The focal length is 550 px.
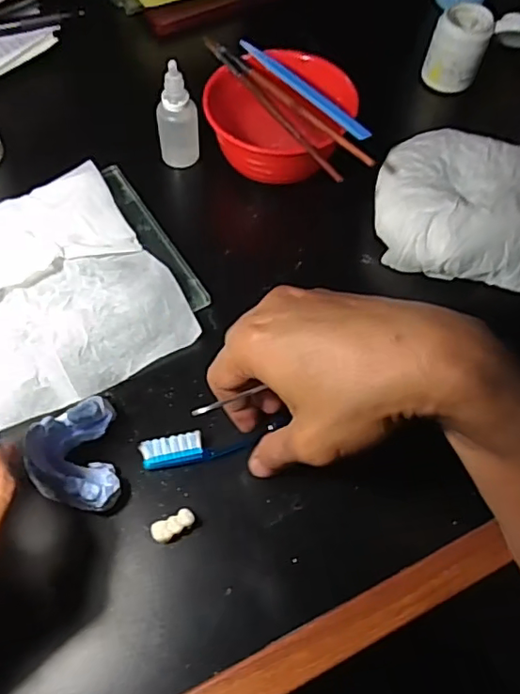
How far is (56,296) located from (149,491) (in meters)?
0.15

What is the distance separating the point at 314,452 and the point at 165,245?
21.4cm

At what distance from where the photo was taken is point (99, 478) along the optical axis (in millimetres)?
307

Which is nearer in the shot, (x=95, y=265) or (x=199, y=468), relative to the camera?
(x=199, y=468)

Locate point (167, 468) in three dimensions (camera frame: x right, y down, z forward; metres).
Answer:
(-0.056, 0.074, 0.326)

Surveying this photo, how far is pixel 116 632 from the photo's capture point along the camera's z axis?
0.28m

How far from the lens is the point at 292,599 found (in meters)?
0.29

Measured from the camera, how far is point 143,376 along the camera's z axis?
1.183ft

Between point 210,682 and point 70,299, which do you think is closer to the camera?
point 210,682

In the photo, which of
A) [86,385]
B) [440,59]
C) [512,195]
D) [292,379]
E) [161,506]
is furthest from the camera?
[440,59]

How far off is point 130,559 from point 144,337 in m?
0.14

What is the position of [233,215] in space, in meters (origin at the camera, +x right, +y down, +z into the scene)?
(-0.024, -0.109, 0.487)

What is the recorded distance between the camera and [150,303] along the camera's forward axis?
14.67 inches

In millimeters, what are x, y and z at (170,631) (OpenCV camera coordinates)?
(-48, 153, 280)

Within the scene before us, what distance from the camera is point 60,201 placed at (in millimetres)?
408

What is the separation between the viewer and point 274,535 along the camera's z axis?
30.9cm

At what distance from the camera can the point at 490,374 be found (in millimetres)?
236

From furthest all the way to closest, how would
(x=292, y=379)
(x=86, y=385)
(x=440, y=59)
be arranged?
(x=440, y=59) → (x=86, y=385) → (x=292, y=379)

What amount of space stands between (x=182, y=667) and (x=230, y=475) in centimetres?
10.9

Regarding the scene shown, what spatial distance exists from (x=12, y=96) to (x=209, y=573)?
449 millimetres

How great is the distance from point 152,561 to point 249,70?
35.4 cm

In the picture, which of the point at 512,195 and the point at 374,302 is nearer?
the point at 374,302

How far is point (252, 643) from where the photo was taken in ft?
0.92
